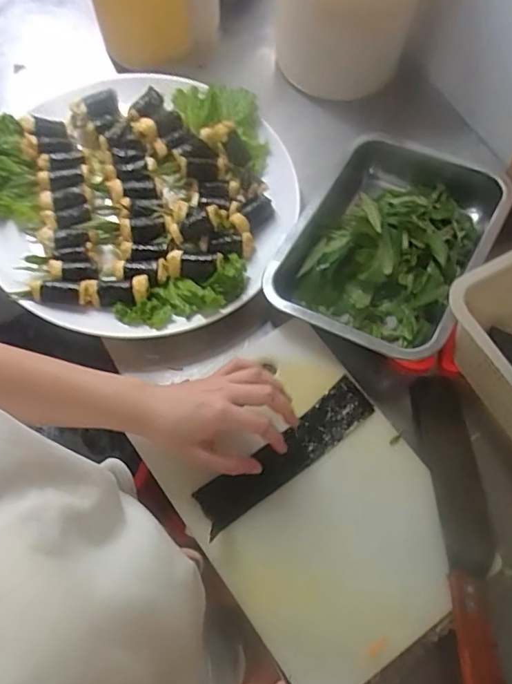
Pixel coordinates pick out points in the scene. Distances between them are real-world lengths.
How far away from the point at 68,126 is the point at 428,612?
63.2 cm

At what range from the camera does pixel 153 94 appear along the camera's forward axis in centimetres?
65.9

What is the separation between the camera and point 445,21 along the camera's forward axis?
704 millimetres

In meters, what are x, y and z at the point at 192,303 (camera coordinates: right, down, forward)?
(-0.063, -0.034, 0.540)

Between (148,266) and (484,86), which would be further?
(484,86)

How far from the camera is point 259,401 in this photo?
1.469 feet

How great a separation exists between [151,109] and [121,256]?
0.19 meters

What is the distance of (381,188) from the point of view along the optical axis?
0.65m

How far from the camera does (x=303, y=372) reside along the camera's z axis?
0.51 meters

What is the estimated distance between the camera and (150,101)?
25.59 inches

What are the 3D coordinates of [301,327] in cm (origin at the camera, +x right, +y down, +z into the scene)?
(4.8, -1.0, 54.5)

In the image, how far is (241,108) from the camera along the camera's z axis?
2.128 ft

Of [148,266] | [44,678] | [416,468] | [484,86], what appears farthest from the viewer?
[484,86]

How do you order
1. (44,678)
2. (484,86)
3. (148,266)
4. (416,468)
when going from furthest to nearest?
(484,86) → (148,266) → (416,468) → (44,678)

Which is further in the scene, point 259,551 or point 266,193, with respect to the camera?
point 266,193

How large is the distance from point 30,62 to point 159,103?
232mm

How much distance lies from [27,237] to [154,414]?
0.27 meters

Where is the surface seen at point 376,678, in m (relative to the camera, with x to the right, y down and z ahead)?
(0.103, 0.287, 0.400)

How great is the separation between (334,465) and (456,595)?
6.12 inches

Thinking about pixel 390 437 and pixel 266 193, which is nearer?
pixel 390 437

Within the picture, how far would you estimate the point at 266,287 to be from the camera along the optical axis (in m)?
0.54

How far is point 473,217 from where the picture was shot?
616 millimetres

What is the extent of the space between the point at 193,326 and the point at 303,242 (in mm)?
163
